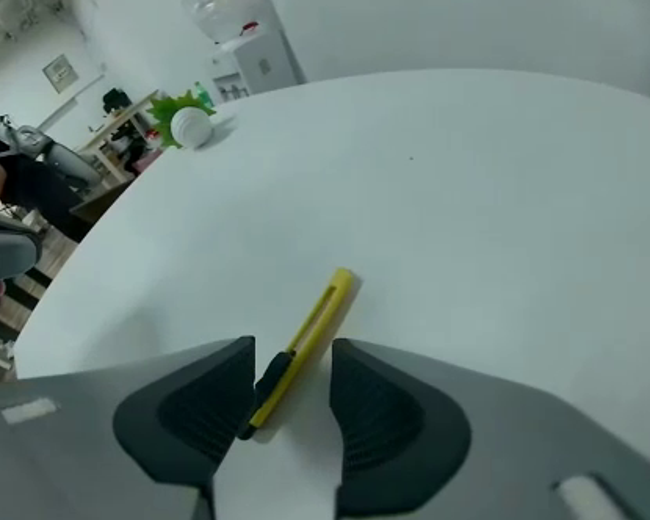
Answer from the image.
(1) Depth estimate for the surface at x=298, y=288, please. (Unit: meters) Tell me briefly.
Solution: Estimated at 0.140 metres.
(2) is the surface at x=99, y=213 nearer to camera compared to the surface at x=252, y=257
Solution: No
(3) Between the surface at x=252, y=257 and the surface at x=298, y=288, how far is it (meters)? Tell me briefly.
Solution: Straight line: 0.045 metres.
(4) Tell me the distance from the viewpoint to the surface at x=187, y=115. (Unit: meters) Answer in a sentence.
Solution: The camera is 0.261 metres from the surface at x=187, y=115.
